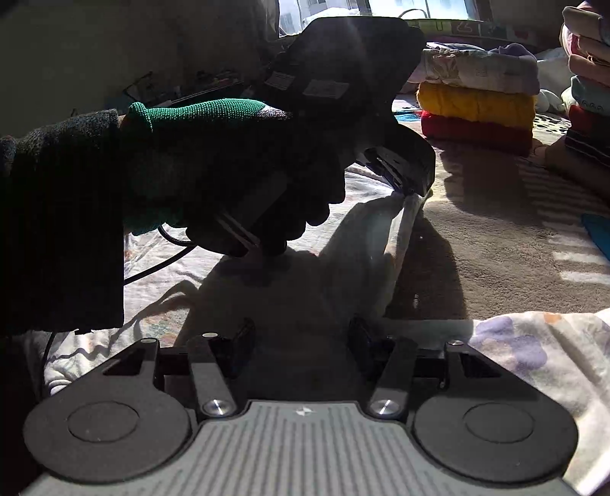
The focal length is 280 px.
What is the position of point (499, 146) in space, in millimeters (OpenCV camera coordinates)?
(293, -164, 321)

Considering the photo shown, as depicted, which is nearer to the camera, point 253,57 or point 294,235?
point 294,235

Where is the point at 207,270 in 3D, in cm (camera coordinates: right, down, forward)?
(-6.9, 0.9, 20.2)

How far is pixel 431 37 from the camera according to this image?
105.3 cm

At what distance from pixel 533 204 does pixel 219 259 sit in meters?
0.298

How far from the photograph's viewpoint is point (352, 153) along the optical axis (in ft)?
0.534

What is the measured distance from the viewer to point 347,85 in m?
0.127

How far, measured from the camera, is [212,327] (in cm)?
16.1

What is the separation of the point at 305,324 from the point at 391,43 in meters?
0.162

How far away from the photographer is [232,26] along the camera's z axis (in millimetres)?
1464

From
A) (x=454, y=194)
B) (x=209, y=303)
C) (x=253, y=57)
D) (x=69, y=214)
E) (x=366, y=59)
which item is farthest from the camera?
(x=253, y=57)

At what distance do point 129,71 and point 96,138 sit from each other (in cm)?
205.2

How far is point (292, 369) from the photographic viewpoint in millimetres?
137

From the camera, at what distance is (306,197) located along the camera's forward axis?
178 mm

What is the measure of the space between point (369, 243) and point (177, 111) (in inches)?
5.83

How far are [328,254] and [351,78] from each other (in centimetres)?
11.5

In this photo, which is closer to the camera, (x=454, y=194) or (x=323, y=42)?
(x=323, y=42)

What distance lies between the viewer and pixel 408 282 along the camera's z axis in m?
0.174

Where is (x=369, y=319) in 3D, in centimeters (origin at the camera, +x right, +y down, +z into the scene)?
(3.7, 3.4, 15.1)

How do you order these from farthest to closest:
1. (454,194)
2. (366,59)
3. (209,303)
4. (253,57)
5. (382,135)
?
(253,57)
(454,194)
(209,303)
(382,135)
(366,59)

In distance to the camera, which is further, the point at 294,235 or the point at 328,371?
the point at 294,235

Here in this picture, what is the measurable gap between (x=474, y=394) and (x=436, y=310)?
10.2 cm

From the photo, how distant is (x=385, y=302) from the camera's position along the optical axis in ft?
0.519
